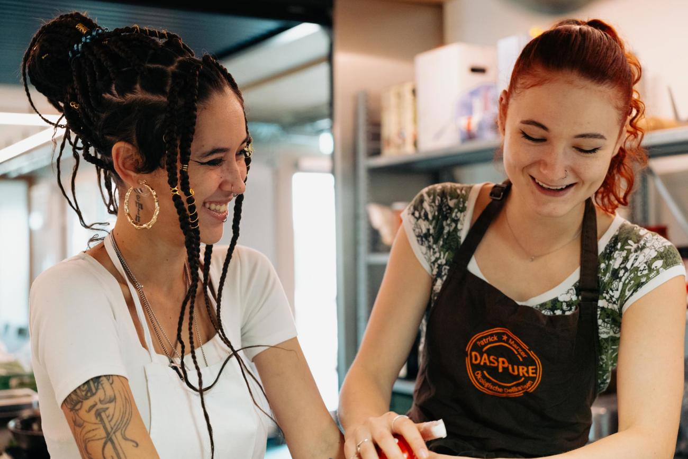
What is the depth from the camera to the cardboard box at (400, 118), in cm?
291.8
